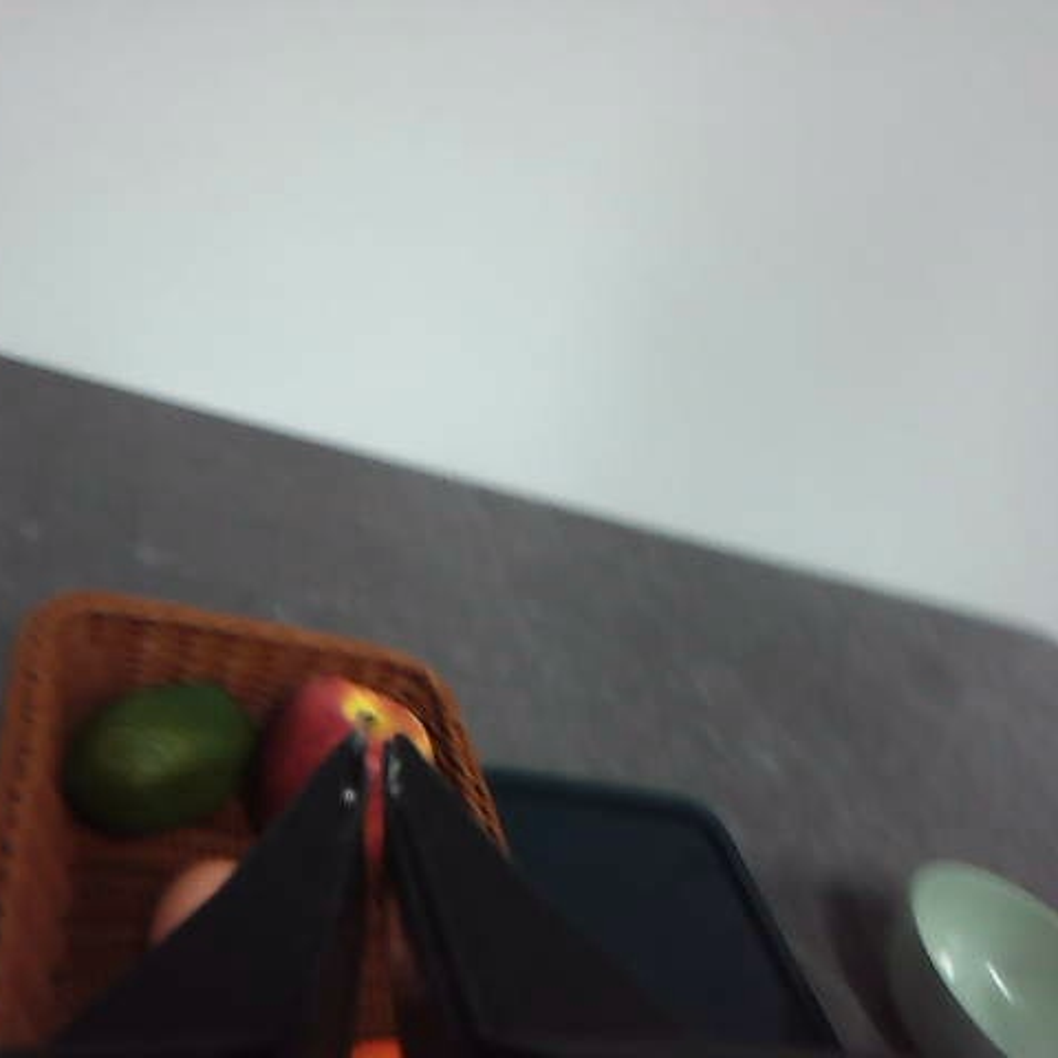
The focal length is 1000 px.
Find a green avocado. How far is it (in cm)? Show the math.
Location: (157, 761)
Edges: (62, 779), (255, 736)
Apparent size = sqrt((255 - 62)^2 + (779 - 736)^2) = 198 px
Real size ≈ 7.6 cm
Distance from the camera = focal length * real size / apparent size = 1000 * 7.6 / 198 = 38.4 cm
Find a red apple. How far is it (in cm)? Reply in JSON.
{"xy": [333, 706], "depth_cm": 40.9}
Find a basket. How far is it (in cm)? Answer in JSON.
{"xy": [62, 893], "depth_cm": 36.3}
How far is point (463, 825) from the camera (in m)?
0.101
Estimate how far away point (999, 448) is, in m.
0.915
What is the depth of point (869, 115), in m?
0.710
